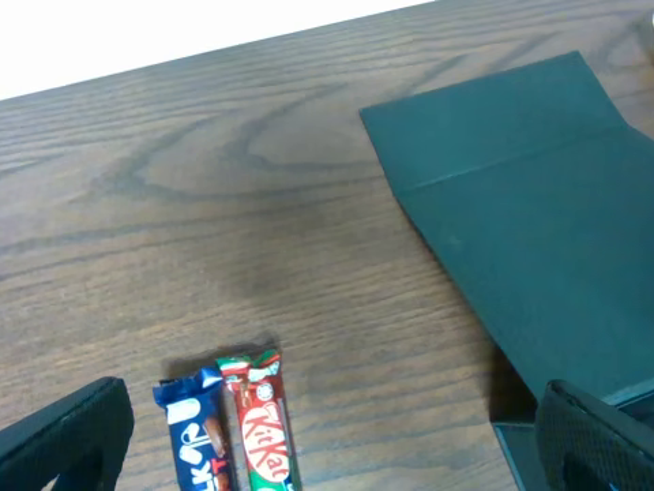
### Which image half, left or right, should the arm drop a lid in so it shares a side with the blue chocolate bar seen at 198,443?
left

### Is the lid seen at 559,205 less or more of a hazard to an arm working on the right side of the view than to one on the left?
more

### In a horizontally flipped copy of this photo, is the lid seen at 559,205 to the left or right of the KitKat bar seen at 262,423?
left

